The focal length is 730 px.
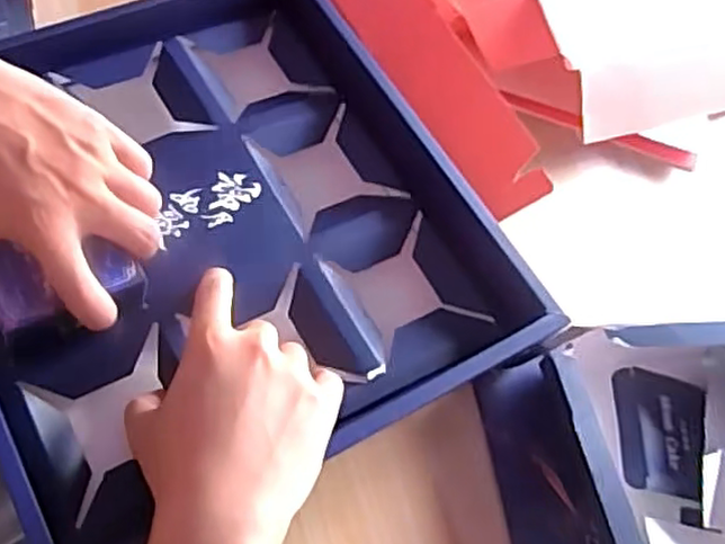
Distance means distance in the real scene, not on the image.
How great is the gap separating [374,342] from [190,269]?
0.122 metres

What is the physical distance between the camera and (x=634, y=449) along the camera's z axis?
49.8 centimetres

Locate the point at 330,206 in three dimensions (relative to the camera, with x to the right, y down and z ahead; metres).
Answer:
(-0.024, -0.045, 0.505)

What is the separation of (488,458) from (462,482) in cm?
2.6

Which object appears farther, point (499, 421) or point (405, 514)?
point (499, 421)

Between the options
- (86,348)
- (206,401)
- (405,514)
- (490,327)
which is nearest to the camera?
(206,401)

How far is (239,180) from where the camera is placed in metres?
0.480

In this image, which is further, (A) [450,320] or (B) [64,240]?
(A) [450,320]

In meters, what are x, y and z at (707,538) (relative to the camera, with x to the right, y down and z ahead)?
(0.192, 0.154, 0.474)

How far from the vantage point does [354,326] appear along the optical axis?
45.9cm

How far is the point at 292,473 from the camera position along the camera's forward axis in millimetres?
342

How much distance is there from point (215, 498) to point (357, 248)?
221mm

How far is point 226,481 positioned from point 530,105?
0.426 meters

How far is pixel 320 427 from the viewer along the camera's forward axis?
362mm

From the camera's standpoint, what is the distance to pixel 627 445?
0.500 metres

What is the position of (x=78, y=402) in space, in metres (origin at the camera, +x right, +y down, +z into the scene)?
(-0.167, 0.078, 0.408)

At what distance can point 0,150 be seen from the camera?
35.0 cm

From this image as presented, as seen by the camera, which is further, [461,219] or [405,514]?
[461,219]

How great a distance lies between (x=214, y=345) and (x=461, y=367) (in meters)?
0.153

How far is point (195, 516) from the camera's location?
0.319 m

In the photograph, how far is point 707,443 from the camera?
1.639 ft

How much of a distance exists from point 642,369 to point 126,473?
34.5 cm

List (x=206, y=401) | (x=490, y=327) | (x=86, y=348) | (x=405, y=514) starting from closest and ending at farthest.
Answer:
(x=206, y=401) → (x=86, y=348) → (x=405, y=514) → (x=490, y=327)
